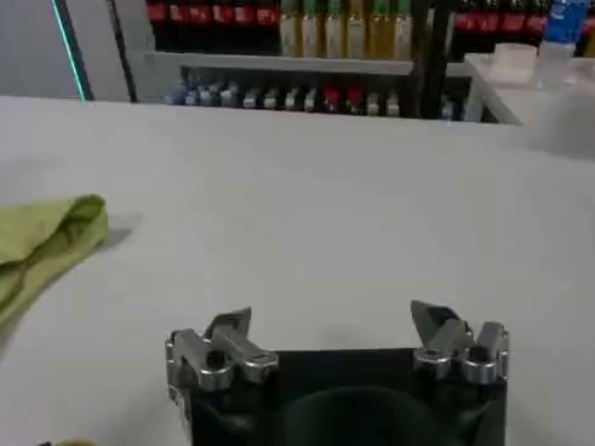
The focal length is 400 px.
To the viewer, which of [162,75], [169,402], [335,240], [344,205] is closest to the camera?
[169,402]

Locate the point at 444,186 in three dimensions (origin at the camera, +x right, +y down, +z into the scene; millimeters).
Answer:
(172, -43, 460)

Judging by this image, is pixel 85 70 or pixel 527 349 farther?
pixel 85 70

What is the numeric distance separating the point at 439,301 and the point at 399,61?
3.711ft

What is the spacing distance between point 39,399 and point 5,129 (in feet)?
1.751

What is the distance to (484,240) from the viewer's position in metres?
0.370

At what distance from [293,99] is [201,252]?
1.142 m

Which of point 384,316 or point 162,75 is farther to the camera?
point 162,75

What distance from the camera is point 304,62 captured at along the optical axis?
1285 millimetres

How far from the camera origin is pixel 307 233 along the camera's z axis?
0.387 meters

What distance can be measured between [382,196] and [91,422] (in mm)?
329

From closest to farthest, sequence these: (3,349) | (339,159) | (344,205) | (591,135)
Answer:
(3,349), (344,205), (339,159), (591,135)

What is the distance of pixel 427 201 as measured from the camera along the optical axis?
17.00 inches

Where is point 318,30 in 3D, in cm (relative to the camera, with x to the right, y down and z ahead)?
(6.7, -60.1, 126.3)

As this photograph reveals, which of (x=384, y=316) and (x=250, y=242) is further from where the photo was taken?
(x=250, y=242)

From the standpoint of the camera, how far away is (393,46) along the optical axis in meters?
1.247

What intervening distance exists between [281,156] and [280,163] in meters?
0.017

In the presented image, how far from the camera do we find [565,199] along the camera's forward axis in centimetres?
43.2

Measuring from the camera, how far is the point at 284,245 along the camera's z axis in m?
0.371

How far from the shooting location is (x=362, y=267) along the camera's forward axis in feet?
1.126

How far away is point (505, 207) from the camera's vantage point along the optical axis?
0.419 meters

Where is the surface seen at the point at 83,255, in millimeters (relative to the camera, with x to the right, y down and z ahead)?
(-189, 28, 365)

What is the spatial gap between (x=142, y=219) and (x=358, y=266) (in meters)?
0.222
